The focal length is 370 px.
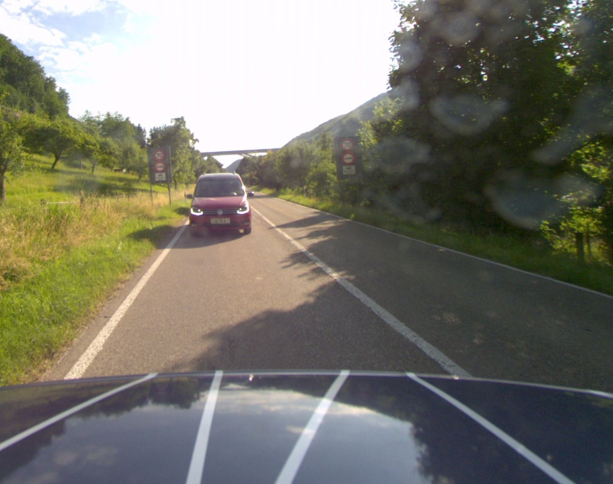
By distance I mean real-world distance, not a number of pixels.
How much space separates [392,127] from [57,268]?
10506 mm

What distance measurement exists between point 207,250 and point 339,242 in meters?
3.37

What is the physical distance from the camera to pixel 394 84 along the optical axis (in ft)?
34.8

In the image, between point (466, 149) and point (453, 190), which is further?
point (453, 190)

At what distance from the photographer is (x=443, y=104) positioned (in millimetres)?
9655

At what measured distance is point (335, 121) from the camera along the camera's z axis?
17552 mm

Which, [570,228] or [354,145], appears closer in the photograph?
[570,228]

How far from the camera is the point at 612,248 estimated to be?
859 centimetres

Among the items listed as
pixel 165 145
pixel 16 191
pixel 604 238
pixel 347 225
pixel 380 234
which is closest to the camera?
pixel 604 238

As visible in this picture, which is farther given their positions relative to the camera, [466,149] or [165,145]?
[165,145]

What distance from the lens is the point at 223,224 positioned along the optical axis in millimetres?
9890

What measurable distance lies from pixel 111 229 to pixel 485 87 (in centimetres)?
1076

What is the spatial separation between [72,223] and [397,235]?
881 centimetres

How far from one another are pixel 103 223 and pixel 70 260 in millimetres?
3228

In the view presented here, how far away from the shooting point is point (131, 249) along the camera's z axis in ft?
26.7

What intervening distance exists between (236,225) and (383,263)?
13.2ft

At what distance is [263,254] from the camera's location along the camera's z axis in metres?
8.41

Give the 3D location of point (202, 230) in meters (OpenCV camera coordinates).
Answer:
(-2.79, -0.28, 9.55)

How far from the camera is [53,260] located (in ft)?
21.8

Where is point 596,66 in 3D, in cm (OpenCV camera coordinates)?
(607, -389, 927)

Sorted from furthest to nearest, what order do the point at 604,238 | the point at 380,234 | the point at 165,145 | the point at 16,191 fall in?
the point at 165,145 → the point at 16,191 → the point at 380,234 → the point at 604,238

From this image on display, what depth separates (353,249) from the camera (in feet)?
30.0

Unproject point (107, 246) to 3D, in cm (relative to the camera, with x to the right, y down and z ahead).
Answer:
(-485, 18, 836)
